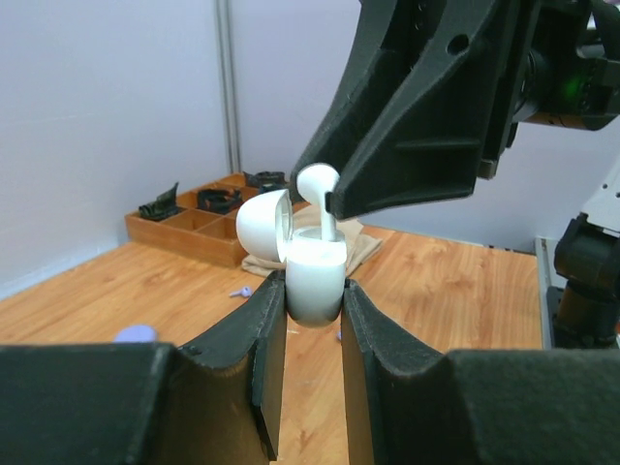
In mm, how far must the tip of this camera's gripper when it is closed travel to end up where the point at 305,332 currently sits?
354

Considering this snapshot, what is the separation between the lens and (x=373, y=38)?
168mm

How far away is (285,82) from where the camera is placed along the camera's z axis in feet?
2.847

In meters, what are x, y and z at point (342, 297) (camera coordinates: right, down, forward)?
(0.009, 0.020, 0.124)

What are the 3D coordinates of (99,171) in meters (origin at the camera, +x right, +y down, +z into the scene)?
(-0.393, -0.116, 0.681)

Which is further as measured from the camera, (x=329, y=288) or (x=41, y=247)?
(x=41, y=247)

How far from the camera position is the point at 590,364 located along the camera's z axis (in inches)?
1.28

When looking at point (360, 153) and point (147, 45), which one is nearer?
point (360, 153)

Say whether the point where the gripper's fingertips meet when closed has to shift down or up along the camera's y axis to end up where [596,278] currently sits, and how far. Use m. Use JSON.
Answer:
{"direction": "down", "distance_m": 0.028}

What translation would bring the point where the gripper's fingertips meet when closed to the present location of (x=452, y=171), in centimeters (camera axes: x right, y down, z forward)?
(6.3, -4.7, 2.1)

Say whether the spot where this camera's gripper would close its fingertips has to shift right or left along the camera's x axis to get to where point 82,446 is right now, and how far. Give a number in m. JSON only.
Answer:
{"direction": "left", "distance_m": 0.017}

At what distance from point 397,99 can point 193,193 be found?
77.8 cm

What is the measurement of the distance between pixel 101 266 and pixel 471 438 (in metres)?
0.718

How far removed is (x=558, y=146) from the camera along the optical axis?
68.2 cm

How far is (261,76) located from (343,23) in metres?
0.230

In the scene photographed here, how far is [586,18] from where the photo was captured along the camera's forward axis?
0.749 feet

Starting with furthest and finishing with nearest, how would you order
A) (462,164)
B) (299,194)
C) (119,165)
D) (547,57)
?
(119,165) → (547,57) → (462,164) → (299,194)

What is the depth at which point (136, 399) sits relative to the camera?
33 millimetres

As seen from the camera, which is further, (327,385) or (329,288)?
(327,385)

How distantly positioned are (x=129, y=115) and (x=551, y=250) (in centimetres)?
83.7

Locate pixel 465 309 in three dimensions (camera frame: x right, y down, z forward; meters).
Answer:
(0.211, 0.104, 0.532)

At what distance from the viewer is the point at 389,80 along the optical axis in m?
0.172

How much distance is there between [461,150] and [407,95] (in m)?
0.040

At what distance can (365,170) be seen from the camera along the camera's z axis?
136mm

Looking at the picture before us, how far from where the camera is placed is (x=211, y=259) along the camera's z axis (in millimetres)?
649

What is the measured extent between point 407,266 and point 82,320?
1.620 feet

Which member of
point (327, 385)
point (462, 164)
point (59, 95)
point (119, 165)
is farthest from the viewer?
point (119, 165)
